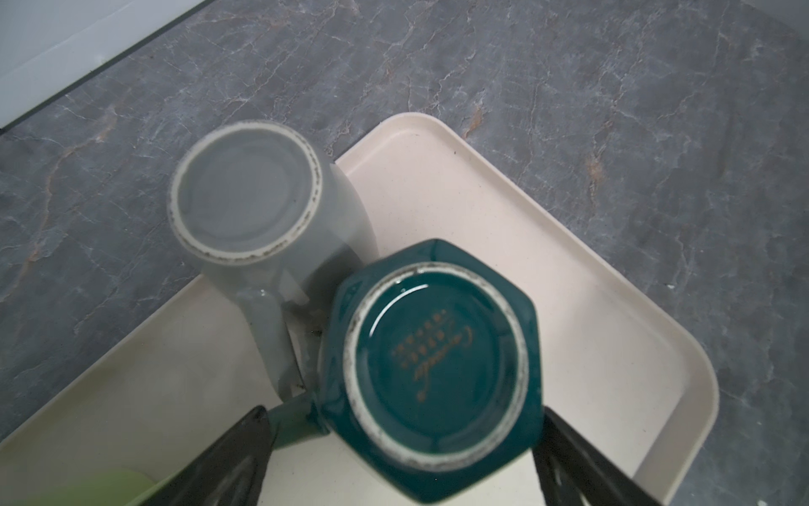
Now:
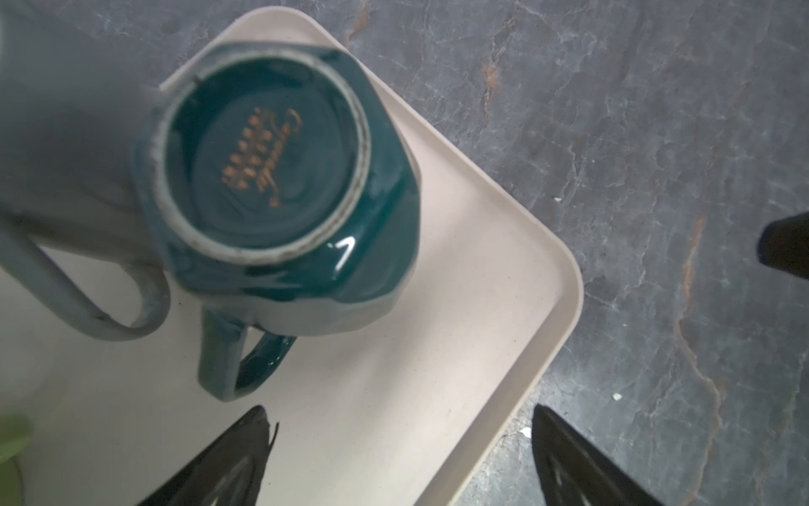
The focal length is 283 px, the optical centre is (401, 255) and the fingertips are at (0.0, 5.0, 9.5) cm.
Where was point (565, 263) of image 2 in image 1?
[692, 353]
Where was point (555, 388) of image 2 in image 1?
[691, 487]
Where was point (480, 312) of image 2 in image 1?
[606, 397]
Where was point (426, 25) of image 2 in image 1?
[533, 125]
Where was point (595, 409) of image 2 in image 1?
out of view
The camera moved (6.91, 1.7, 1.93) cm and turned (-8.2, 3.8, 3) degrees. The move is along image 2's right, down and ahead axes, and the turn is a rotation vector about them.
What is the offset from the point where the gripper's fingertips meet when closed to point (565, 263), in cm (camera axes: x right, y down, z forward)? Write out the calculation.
Match in image 1: (692, 353)
Lens distortion: small
With the camera's turn undone = (692, 353) rotated by (8.2, -3.8, -3) degrees = (651, 292)
Parallax in x = 651 − 565 = 86 px
Pixels from centre = 651 − 401 = 250 px
Depth = (focal length × move right − pixels from centre × move ahead) ÷ parallax = (283 × 6.91 − 250 × 1.93) ÷ 86 = (1955.53 − 482.5) ÷ 86 = 1473.03 ÷ 86 = 17.1 cm
Right of the camera = (x − centre x) × depth ÷ focal length = (565 − 401) × 17.1 ÷ 283 = 9.9 cm
Down from the camera = (y − centre y) × depth ÷ focal length = (263 − 255) × 17.1 ÷ 283 = 0.5 cm
From the fingertips = (right, down, depth) − fingertips = (9.9, 0.5, 17.1) − (0.0, 5.0, 9.5) = (9.9, -4.5, 7.6) cm
Between the fingers? no
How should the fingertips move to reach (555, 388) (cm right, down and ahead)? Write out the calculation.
Match in image 1: (691, 487)
Lens distortion: small
With the camera's turn undone = (691, 487) rotated by (8.2, -3.8, -3) degrees = (641, 403)
Parallax in x = 641 − 555 = 86 px
Pixels from centre = 641 − 401 = 240 px
Depth = (focal length × move right − pixels from centre × move ahead) ÷ parallax = (283 × 6.91 − 240 × 1.93) ÷ 86 = (1955.53 − 463.2) ÷ 86 = 1492.33 ÷ 86 = 17.4 cm
Right of the camera ≈ 9.4 cm
Down from the camera ≈ 7.6 cm
From the fingertips = (right, down, depth) − fingertips = (9.4, 7.6, 17.4) − (0.0, 5.0, 9.5) = (9.4, 2.6, 7.9) cm
Between the fingers? no
